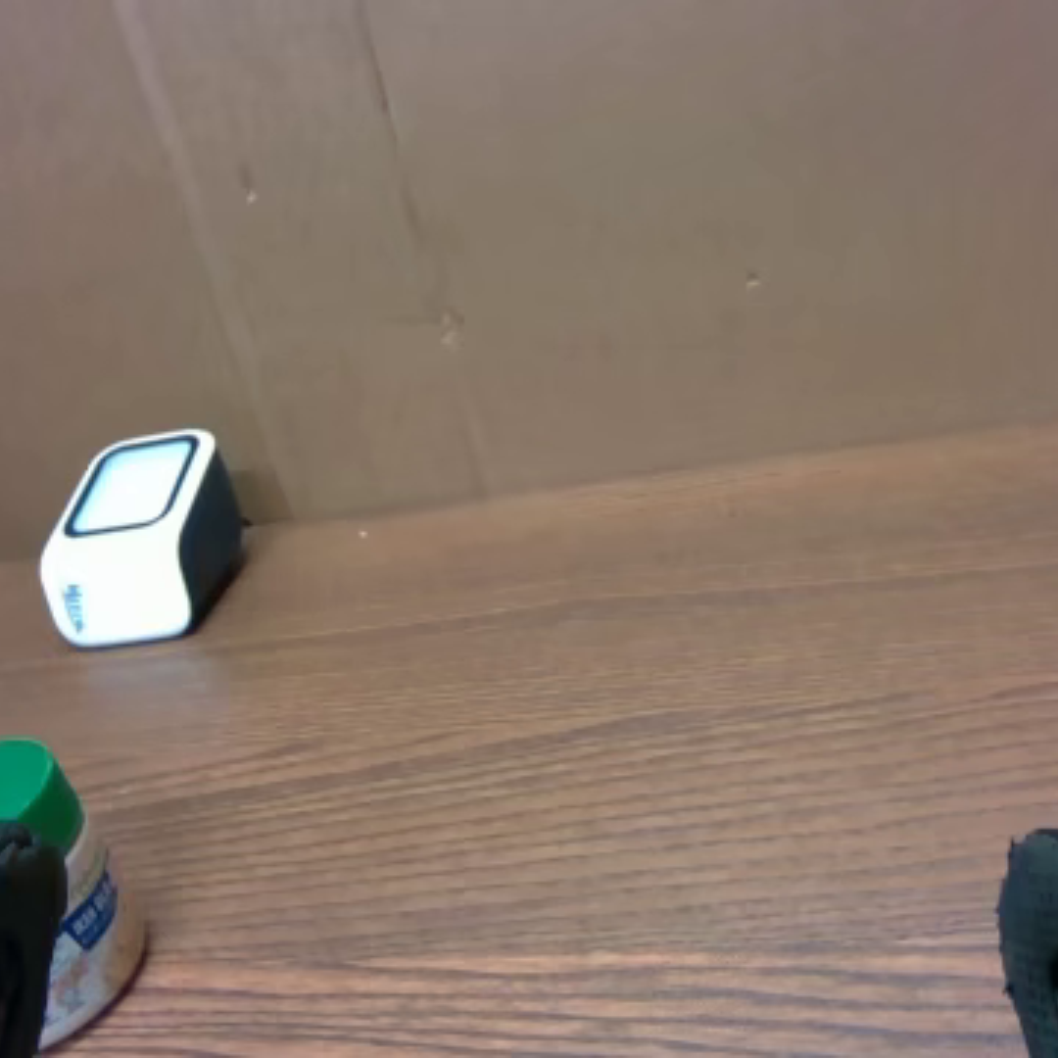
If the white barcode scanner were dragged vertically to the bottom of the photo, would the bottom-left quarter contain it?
yes
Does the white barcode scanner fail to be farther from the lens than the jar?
no
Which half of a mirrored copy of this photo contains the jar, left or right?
right
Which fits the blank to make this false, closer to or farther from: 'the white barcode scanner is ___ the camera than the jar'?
closer to
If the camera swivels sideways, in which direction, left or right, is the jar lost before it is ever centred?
right
